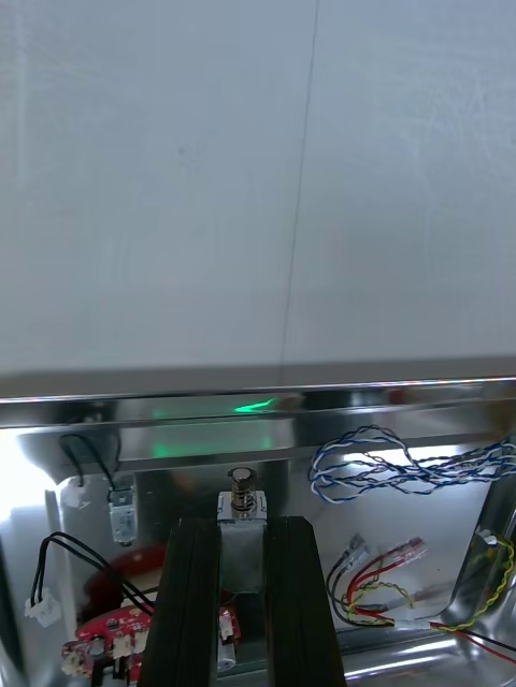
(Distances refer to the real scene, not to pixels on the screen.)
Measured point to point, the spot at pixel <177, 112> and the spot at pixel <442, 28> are 10 cm apart.
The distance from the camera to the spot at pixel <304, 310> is 18 cm.
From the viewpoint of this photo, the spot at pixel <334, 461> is 22 cm away.
